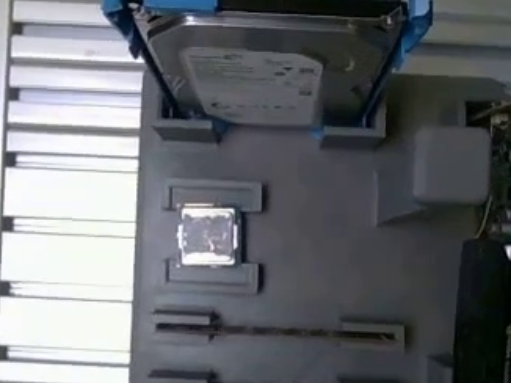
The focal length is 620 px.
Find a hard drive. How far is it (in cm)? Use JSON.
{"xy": [264, 47], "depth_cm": 24.6}
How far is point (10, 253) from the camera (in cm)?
37.7
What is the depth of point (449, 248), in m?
0.369
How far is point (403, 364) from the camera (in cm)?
37.1
